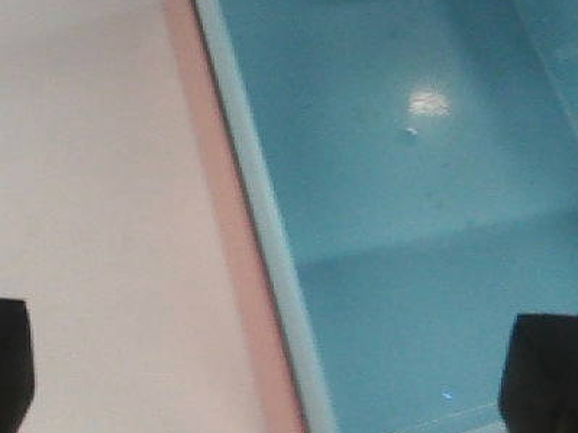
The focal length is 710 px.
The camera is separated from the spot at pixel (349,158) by 40.6 cm.
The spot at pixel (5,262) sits 35.4 cm from the camera.
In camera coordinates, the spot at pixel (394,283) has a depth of 38.5 cm.
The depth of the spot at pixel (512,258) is 40.4 cm.
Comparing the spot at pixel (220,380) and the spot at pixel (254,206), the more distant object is the spot at pixel (220,380).
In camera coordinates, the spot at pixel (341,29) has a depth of 43.5 cm.
